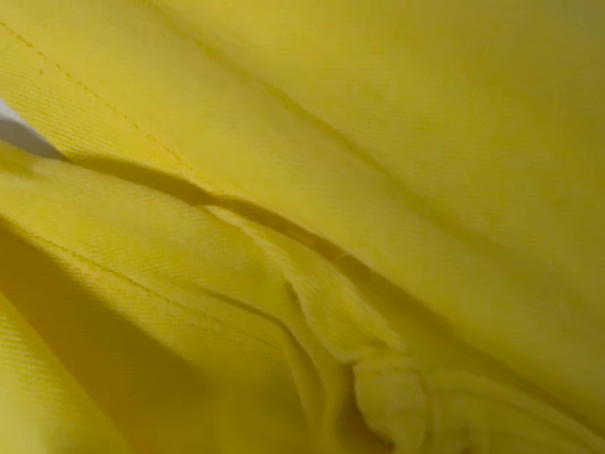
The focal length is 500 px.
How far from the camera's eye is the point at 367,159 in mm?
141

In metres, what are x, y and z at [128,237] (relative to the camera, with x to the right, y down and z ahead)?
(-0.046, 0.002, 0.127)

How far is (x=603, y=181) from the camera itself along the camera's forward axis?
14.9 centimetres

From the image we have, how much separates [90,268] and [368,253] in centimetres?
7.4

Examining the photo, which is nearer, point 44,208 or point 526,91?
point 44,208

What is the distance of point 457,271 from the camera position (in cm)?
14.1

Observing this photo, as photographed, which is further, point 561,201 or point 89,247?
point 561,201

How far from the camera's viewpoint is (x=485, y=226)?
144 millimetres

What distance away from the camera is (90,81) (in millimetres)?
131

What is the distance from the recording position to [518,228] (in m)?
0.14

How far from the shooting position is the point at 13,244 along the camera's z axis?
0.12 m

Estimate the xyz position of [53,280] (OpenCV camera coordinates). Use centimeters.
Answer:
(-6.7, 1.4, 12.3)

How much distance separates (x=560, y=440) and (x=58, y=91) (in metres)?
0.15

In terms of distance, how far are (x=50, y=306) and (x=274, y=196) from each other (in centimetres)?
6.7

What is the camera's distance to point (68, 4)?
0.436 ft

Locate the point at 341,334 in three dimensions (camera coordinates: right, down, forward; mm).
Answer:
(9, 26, 134)

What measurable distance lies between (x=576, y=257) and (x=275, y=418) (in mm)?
84

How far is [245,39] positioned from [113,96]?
39mm

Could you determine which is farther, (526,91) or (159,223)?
(526,91)

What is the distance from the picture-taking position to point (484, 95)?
14.8cm

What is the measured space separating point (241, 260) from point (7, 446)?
0.248 feet
